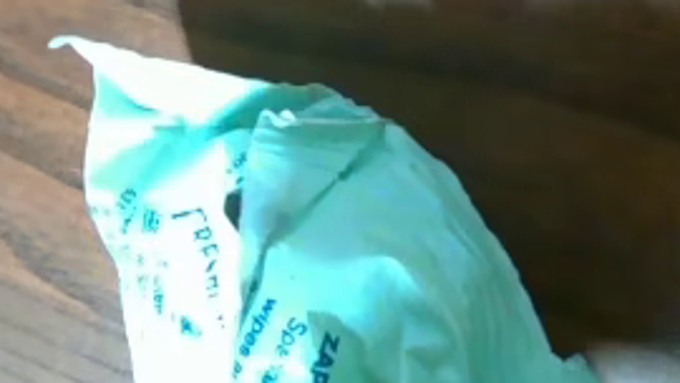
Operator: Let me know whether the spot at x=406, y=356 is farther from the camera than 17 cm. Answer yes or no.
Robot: no
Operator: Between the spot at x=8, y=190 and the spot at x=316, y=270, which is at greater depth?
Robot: spot at x=8, y=190
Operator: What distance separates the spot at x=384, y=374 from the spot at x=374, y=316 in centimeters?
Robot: 0.5
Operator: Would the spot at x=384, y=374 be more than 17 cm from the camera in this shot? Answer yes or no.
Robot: no
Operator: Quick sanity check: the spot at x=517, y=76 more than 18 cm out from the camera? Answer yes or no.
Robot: no
